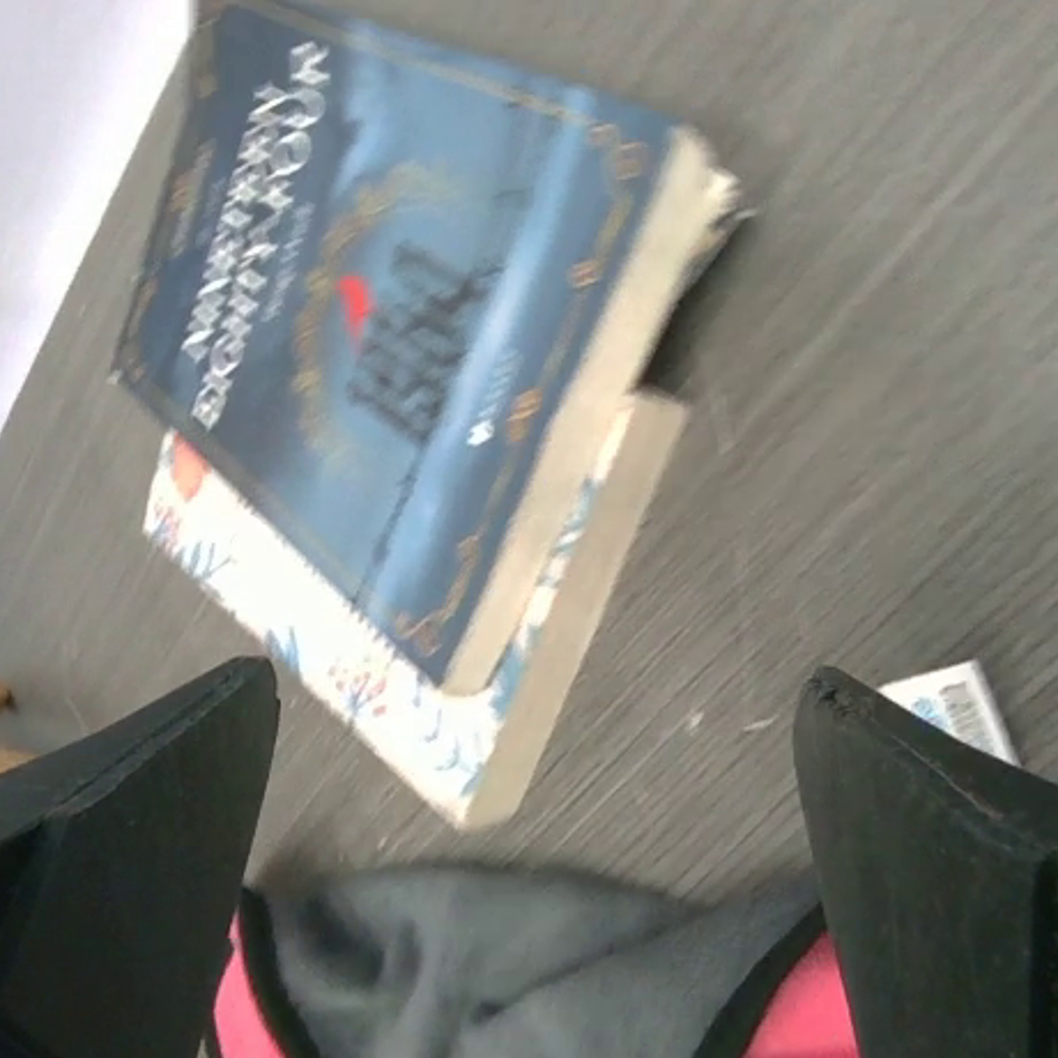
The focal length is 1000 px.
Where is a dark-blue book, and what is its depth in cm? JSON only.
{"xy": [442, 224], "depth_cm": 25.3}
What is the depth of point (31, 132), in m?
0.445
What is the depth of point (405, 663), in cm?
28.5
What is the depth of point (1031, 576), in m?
0.203
